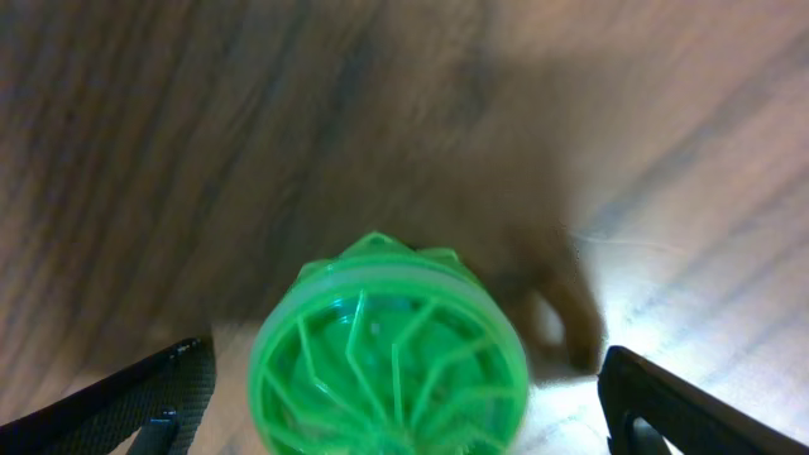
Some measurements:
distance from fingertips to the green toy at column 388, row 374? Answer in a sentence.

From the end effector fingertips to the green toy at column 388, row 374 it is 0.9in.

